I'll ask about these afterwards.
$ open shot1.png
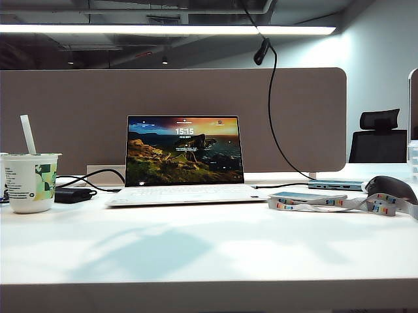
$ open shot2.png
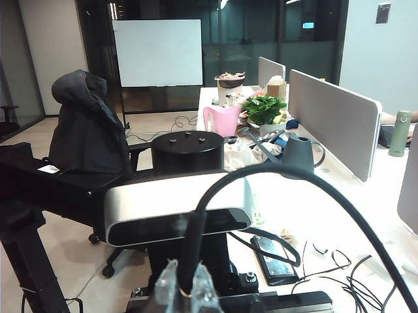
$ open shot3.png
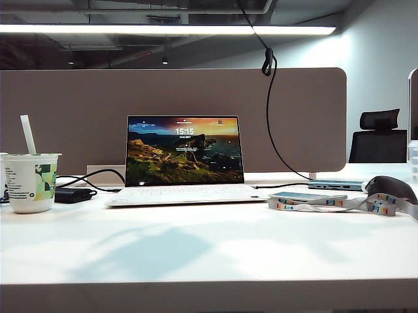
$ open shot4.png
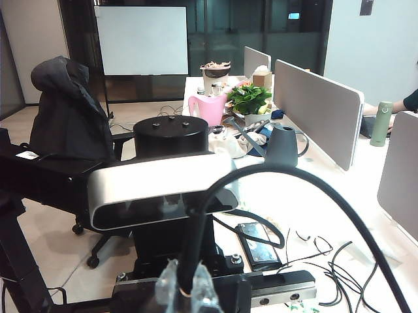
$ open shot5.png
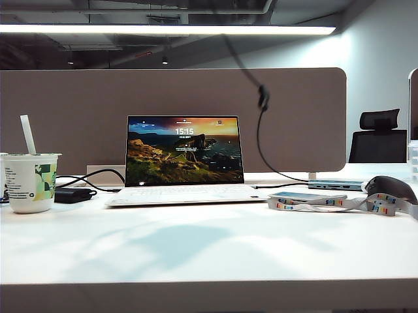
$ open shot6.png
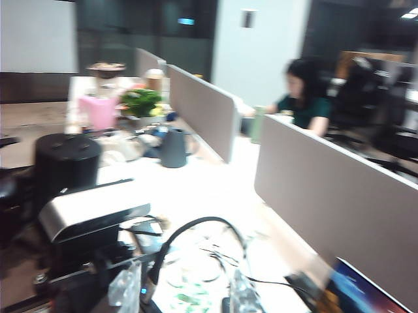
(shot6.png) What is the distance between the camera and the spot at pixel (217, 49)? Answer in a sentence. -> The depth at the spot at pixel (217, 49) is 415 cm.
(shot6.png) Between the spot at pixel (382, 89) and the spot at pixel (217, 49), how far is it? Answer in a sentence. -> The real-world distance between the spot at pixel (217, 49) and the spot at pixel (382, 89) is approximately 214 cm.
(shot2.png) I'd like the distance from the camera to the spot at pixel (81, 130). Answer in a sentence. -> The estimated depth of the spot at pixel (81, 130) from the camera is 149 cm.
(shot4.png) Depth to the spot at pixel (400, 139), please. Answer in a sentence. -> The picture puts the spot at pixel (400, 139) at a depth of 87 cm.
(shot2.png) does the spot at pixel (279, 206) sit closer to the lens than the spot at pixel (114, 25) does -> yes
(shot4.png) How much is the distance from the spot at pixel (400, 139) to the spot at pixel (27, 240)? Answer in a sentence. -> distance from the spot at pixel (400, 139) to the spot at pixel (27, 240) is roughly 224 cm
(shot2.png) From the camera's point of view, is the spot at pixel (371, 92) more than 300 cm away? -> yes
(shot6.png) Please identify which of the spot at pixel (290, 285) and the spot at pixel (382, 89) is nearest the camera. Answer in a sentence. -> When the spot at pixel (290, 285) and the spot at pixel (382, 89) are compared by distance to the camera, the closer is the spot at pixel (290, 285).
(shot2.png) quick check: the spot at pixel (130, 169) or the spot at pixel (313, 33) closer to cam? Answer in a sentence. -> When the spot at pixel (130, 169) and the spot at pixel (313, 33) are compared by distance to the camera, the closer is the spot at pixel (130, 169).
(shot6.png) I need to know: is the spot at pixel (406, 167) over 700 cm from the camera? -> no
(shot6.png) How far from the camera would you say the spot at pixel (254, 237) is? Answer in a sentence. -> From the look of it, the spot at pixel (254, 237) is 96 cm from the camera.
